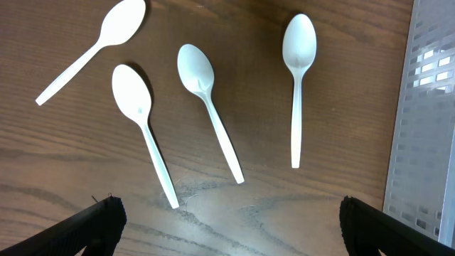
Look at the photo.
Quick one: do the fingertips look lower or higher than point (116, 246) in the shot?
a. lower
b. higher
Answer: b
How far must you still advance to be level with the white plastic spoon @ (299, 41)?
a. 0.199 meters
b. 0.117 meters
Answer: a
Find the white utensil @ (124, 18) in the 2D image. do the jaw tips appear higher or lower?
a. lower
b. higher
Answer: a
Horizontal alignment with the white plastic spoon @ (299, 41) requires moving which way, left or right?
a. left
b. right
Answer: b
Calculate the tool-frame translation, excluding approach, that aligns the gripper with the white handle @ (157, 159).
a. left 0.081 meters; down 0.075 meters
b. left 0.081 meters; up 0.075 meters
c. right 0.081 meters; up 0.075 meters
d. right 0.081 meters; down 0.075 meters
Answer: a
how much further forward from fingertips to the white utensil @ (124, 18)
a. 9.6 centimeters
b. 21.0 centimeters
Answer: b
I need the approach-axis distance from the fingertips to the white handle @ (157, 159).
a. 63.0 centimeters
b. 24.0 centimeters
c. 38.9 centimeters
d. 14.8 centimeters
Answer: d
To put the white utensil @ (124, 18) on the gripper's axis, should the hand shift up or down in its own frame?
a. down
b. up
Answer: b
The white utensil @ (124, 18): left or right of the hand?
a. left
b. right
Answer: a
